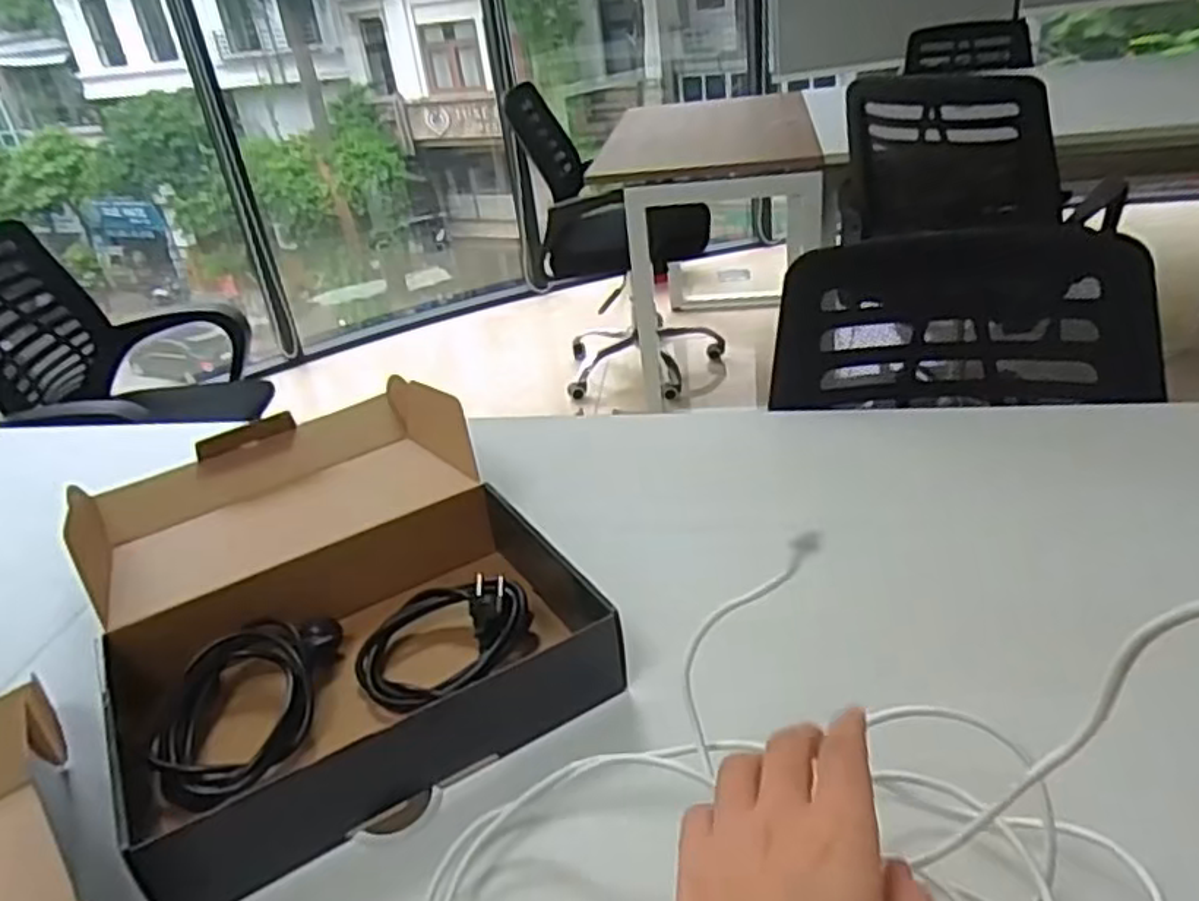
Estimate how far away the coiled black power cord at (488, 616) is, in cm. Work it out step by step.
Opposite edges: (357, 681), (526, 595)
True span ≈ 15.3 cm
Span in pixels = sqrt((526 - 357)^2 + (681 - 595)^2) = 190 px
Focal length ≈ 860 px
Distance = focal length * true span / span in pixels = 860 * 15.3 / 190 = 69.3 cm
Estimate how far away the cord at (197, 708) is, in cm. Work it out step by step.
Opposite edges: (287, 622), (192, 813)
True span ≈ 16.3 cm
Span in pixels = sqrt((287 - 192)^2 + (813 - 622)^2) = 213 px
Distance = focal length * true span / span in pixels = 860 * 16.3 / 213 = 65.8 cm
